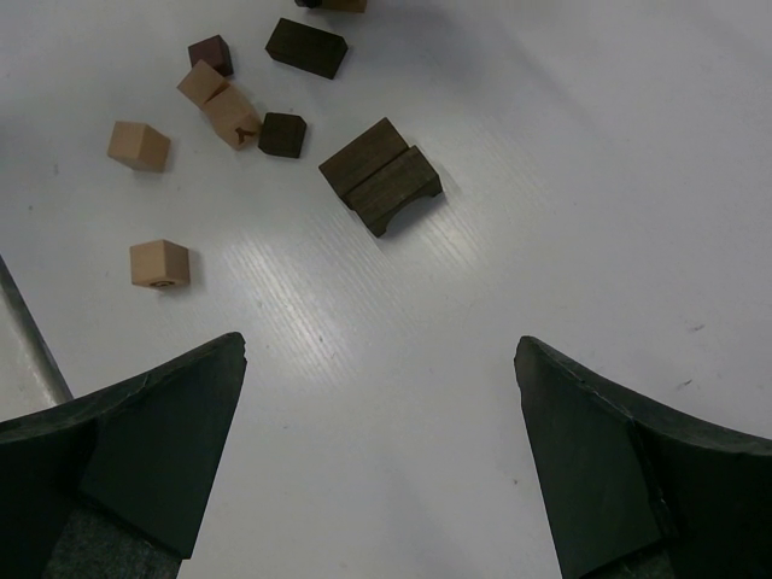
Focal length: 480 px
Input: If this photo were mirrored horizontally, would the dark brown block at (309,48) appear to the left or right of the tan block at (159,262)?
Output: Left
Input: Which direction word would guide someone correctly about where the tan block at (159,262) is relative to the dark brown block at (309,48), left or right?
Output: Left
